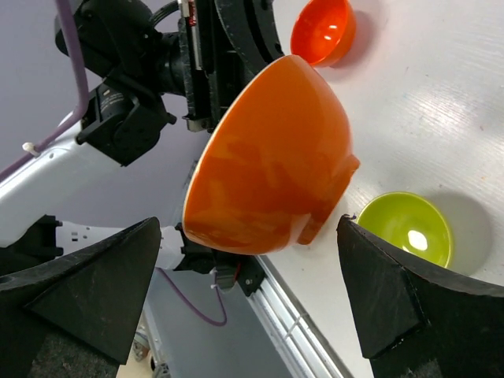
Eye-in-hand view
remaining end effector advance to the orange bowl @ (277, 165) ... 0.8 centimeters
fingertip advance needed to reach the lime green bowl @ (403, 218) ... 13.0 centimeters
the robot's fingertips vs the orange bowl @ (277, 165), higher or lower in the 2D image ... lower
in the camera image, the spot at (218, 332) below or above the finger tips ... below
